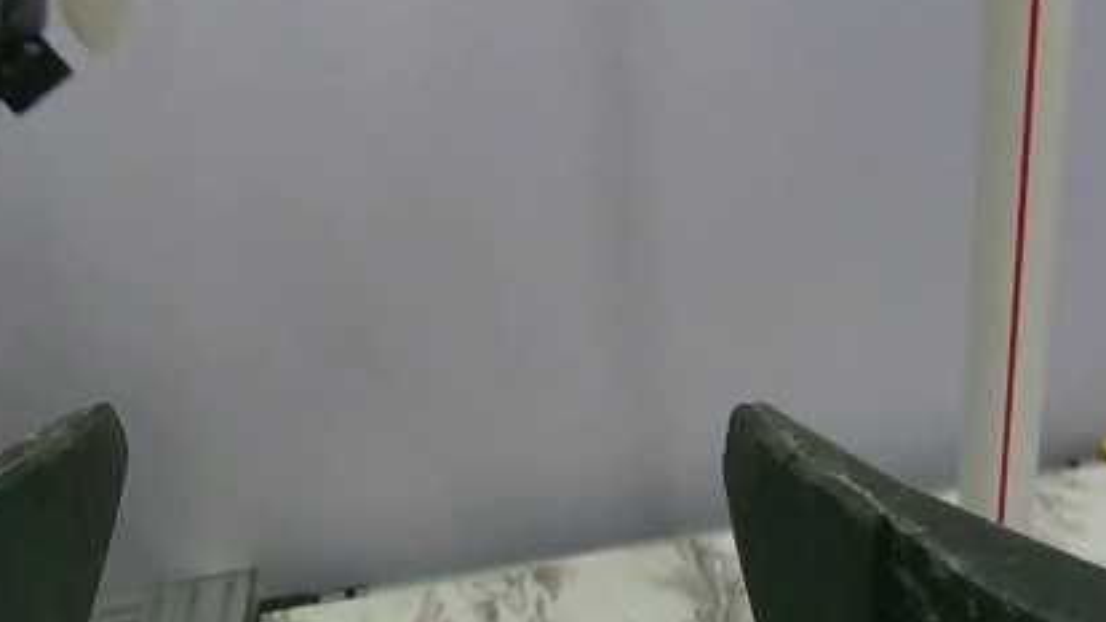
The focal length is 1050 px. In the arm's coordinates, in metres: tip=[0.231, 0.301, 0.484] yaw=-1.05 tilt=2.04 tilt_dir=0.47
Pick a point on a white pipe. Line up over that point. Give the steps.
White pipe: pixel (1013, 124)
Where the gripper would land: below the picture
Error right in the picture ≈ 0.171 m
Error up in the picture ≈ 0.177 m
Picture right, in the arm's axes = (cos(yaw), sin(yaw)) = (cos(-1.05), sin(-1.05)) = (0.498, -0.867)
Picture up, in the arm's axes = (-sin(yaw), cos(yaw)) = (0.867, 0.498)
Move = error right × picture right + error up × picture up = 0.171 × (0.498, -0.867) + 0.177 × (0.867, 0.498) = (0.239, -0.060) m
Target = tip + move = (0.231, 0.301) + (0.239, -0.060) = (0.470, 0.241) m
Distance to move = √(0.239² + (-0.060)²) = 0.246 m
Lined up before the move (within 0.02 m)? 0.246 ≥ 0.02, so no
